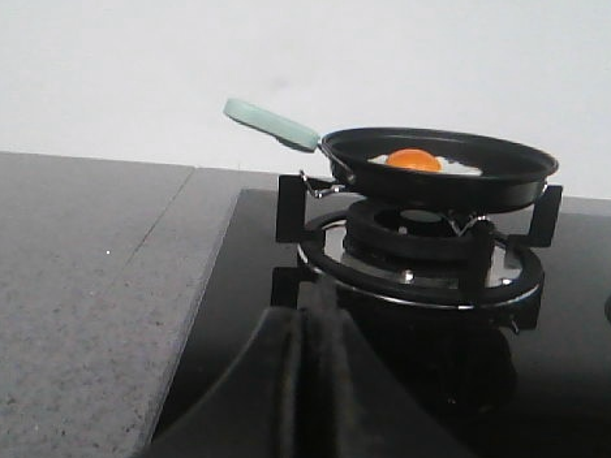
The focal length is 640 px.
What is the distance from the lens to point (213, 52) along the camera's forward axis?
27.41 inches

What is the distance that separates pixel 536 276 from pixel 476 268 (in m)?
0.07

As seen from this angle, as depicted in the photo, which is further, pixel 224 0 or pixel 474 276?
pixel 224 0

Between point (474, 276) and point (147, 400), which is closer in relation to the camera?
point (147, 400)

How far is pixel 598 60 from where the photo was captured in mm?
704

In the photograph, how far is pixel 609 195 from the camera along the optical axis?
762 millimetres

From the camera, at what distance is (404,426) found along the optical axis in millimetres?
80

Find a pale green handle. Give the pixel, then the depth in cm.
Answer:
(270, 122), 38.5 cm

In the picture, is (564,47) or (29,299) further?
(564,47)

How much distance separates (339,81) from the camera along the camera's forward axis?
0.71 m

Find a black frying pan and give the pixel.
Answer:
[451,190]

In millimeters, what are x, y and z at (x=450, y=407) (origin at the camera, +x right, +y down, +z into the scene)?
(68, 84, 304)

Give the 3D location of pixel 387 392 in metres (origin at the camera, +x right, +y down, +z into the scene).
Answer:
(0.012, 0.023, 0.091)

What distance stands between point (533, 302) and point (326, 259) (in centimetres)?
14.1

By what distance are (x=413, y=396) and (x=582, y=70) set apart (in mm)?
538

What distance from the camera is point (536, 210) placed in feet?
1.60

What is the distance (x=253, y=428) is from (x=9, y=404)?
248 mm

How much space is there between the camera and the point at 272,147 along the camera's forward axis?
73.8cm

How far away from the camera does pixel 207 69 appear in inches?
27.66
